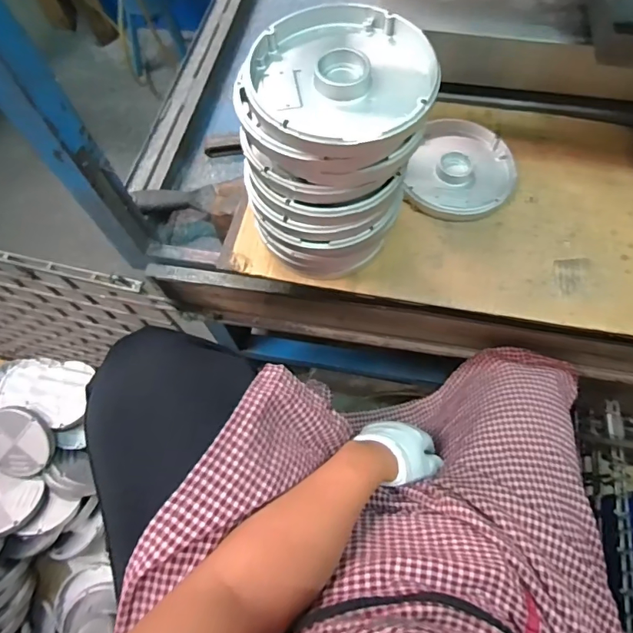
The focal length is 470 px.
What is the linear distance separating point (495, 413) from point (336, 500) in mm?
266

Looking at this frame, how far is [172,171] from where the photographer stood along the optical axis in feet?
2.416

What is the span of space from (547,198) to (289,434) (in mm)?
398

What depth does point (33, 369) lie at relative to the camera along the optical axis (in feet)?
3.350

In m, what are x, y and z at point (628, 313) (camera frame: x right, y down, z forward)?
(0.331, -0.003, 0.477)

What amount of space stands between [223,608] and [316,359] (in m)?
0.889

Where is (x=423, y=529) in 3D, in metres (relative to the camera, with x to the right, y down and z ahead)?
(0.108, 0.211, 0.478)

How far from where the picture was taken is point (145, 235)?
0.628 meters

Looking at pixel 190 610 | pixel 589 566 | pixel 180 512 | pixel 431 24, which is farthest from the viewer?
pixel 431 24

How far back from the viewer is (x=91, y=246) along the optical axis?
1.421m

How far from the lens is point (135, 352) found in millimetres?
448

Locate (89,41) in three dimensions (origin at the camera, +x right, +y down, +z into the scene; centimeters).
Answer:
(-90.6, -110.5, 184.3)

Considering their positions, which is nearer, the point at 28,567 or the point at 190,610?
the point at 190,610

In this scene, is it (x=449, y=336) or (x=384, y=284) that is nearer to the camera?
(x=384, y=284)

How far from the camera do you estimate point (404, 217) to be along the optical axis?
53.4cm

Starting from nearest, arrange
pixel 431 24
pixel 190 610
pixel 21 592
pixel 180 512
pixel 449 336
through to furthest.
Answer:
pixel 190 610, pixel 180 512, pixel 431 24, pixel 449 336, pixel 21 592

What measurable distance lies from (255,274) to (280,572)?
11.17 inches

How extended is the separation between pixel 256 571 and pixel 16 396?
0.854 metres

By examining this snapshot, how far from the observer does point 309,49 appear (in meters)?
0.358

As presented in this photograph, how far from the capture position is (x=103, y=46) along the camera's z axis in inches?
73.11

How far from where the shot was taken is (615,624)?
0.448m

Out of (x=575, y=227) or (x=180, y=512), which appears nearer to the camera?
(x=180, y=512)

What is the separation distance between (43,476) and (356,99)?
37.93 inches
